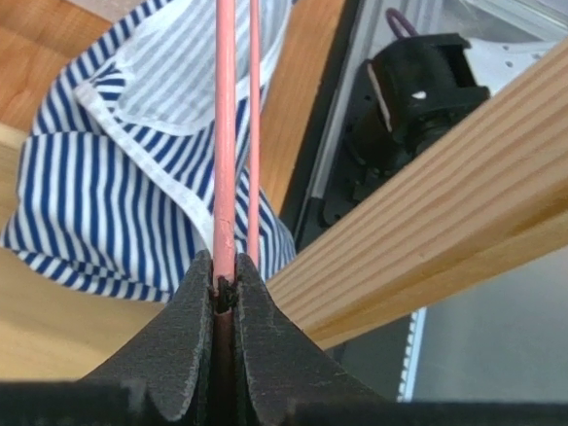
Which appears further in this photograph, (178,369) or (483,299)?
(483,299)

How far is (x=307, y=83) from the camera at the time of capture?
2.082 feet

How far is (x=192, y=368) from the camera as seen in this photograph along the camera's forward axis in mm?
84

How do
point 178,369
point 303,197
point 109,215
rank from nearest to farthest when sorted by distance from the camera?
point 178,369 → point 109,215 → point 303,197

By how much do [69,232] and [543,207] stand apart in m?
0.282

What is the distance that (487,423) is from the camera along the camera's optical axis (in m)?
0.034

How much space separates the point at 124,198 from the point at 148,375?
0.306m

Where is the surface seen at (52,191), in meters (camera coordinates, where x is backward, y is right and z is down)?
(-0.361, -0.137, -0.013)

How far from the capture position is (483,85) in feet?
1.711

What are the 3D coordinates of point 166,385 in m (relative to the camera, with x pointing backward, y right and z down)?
(-0.076, -0.014, 0.021)

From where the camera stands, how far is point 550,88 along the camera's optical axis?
0.157 m

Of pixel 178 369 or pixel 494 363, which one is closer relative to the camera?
pixel 178 369

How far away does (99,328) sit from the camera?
47.0 cm

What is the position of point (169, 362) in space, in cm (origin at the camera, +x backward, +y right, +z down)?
(-8.6, -1.6, 2.0)

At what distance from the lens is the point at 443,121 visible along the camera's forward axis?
502mm

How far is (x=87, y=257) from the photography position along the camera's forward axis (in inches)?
14.56

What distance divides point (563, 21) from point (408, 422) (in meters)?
0.869

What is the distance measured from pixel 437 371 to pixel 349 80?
0.293 m

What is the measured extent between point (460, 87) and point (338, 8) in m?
0.237

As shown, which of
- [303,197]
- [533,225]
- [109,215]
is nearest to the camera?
[533,225]

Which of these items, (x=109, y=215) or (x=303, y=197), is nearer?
(x=109, y=215)

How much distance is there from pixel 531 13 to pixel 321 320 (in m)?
0.674

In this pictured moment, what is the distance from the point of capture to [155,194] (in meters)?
0.381
